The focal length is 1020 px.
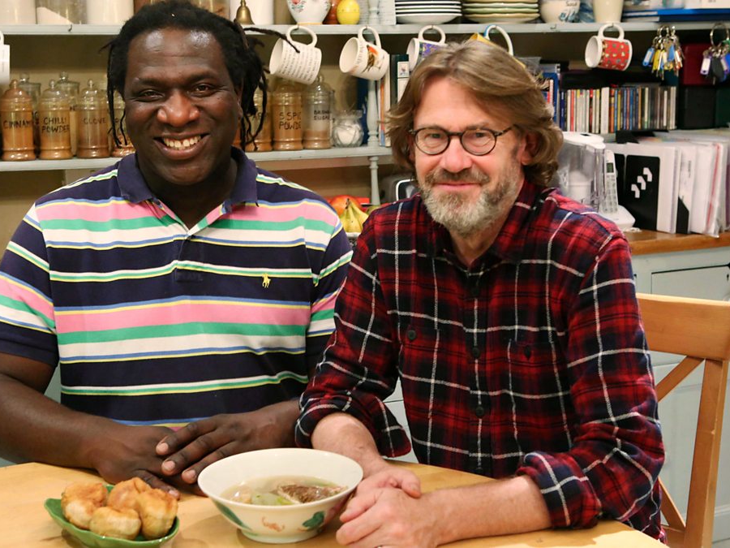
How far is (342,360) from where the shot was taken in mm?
1554

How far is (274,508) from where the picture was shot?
1.13m

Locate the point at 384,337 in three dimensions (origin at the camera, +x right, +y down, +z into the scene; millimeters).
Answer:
(30, 97, 1561)

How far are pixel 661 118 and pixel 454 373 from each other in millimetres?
2190

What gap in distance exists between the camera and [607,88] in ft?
10.8

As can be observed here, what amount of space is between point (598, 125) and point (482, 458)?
6.69 ft

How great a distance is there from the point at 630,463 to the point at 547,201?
15.9 inches

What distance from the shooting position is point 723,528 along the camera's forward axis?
3037 millimetres

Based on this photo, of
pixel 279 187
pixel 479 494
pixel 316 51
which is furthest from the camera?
pixel 316 51

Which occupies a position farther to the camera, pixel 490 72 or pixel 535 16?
pixel 535 16

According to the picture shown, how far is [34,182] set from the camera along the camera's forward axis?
2.92 m

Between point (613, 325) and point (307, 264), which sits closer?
point (613, 325)

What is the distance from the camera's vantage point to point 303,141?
2.98 m

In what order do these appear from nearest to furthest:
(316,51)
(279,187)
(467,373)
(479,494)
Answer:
1. (479,494)
2. (467,373)
3. (279,187)
4. (316,51)

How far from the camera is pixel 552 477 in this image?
123cm

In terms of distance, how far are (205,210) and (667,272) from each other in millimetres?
1604

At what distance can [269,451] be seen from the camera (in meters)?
1.32

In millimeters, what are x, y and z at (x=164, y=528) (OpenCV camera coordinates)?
(-224, 284, 1137)

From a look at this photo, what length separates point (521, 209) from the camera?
1470mm

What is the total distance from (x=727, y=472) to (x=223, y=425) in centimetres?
203

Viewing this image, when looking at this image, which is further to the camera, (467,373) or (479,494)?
(467,373)

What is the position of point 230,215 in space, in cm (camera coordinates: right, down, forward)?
(-23, -10, 174)

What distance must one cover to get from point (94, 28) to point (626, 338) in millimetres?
1845
